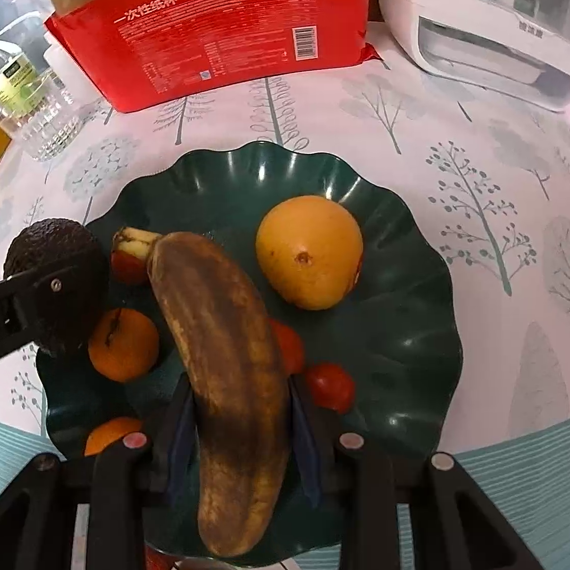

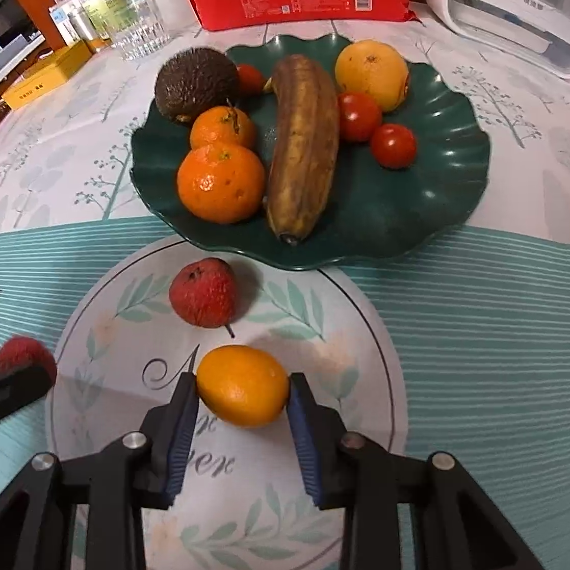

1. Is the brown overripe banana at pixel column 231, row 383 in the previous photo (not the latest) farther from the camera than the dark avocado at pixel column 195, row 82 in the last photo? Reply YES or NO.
NO
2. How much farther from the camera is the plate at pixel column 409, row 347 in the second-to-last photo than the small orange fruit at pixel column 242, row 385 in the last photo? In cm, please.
3.0
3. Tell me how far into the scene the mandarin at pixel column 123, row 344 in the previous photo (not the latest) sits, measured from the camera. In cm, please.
14.8
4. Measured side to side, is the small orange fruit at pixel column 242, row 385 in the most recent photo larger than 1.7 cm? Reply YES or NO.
YES
